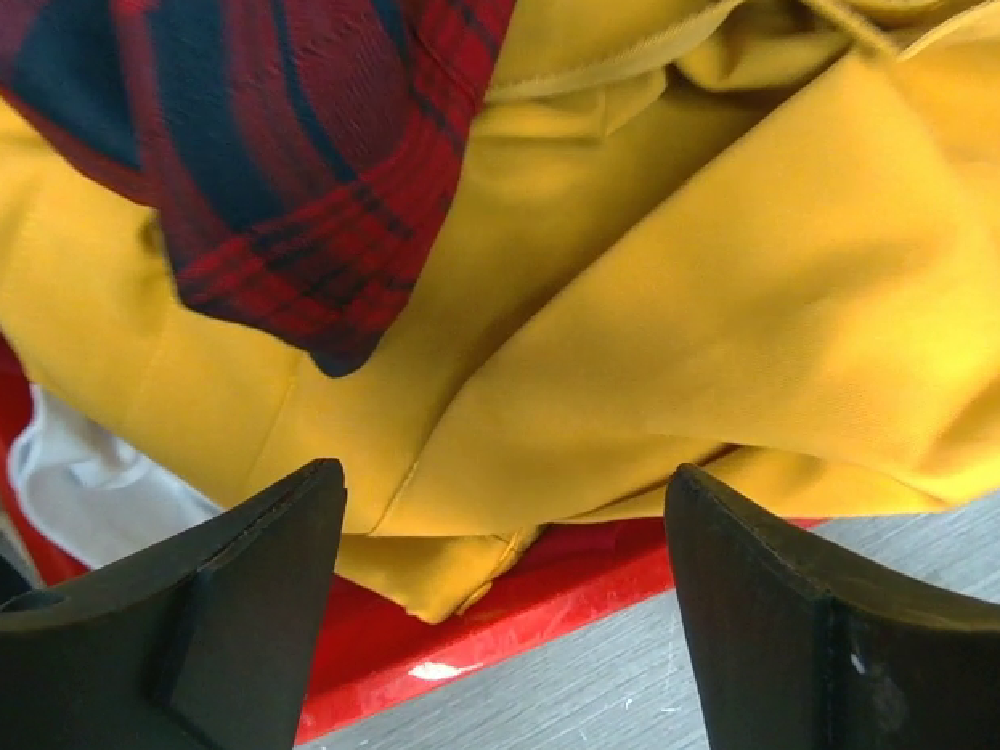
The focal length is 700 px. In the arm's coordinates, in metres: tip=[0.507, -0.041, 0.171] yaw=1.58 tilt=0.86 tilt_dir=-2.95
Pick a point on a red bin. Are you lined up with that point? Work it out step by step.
Red bin: at (482, 627)
Spot straight below the gripper: (535, 454)
Offset right in the picture ~ -0.023 m
Offset up in the picture ~ -0.061 m
Picture right, in the arm's axes = (cos(yaw), sin(yaw)) = (cos(1.58), sin(1.58)) = (-0.009, 1.000)
Picture up, in the arm's axes = (-sin(yaw), cos(yaw)) = (-1.000, -0.009)
Move = offset right * picture right + offset up * picture up = -0.023 * (-0.009, 1.000) + (-0.061) * (-1.000, -0.009) = (0.061, -0.022) m
Target = tip + move = (0.507, -0.041) + (0.061, -0.022) = (0.568, -0.063) m
Length of the move = sqrt(0.061**2 + (-0.022)**2) = 0.065 m
Lined up (within 0.02 m)? 0.065 >= 0.02, so no
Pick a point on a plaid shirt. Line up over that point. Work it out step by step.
Plaid shirt: at (292, 161)
Spot straight below the gripper: (535, 454)
Offset right in the picture ~ -0.026 m
Offset up in the picture ~ 0.059 m
Picture right, in the arm's axes = (cos(yaw), sin(yaw)) = (cos(1.58), sin(1.58)) = (-0.009, 1.000)
Picture up, in the arm's axes = (-sin(yaw), cos(yaw)) = (-1.000, -0.009)
Move = offset right * picture right + offset up * picture up = -0.026 * (-0.009, 1.000) + 0.059 * (-1.000, -0.009) = (-0.059, -0.027) m
Target = tip + move = (0.507, -0.041) + (-0.059, -0.027) = (0.448, -0.068) m
Length of the move = sqrt((-0.059)**2 + (-0.027)**2) = 0.065 m
Lined up to begin with (within 0.02 m)? 0.065 >= 0.02, so no
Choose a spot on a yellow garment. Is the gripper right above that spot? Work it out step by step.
Yellow garment: at (804, 289)
Spot straight below the gripper: (535, 454)
Offset right in the picture ~ 0.066 m
Offset up in the picture ~ 0.041 m
Picture right, in the arm's axes = (cos(yaw), sin(yaw)) = (cos(1.58), sin(1.58)) = (-0.009, 1.000)
Picture up, in the arm's axes = (-sin(yaw), cos(yaw)) = (-1.000, -0.009)
Move = offset right * picture right + offset up * picture up = 0.066 * (-0.009, 1.000) + 0.041 * (-1.000, -0.009) = (-0.042, 0.066) m
Target = tip + move = (0.507, -0.041) + (-0.042, 0.066) = (0.465, 0.025) m
Length of the move = sqrt((-0.042)**2 + 0.066**2) = 0.078 m
Lined up (within 0.02 m)? 0.078 >= 0.02, so no
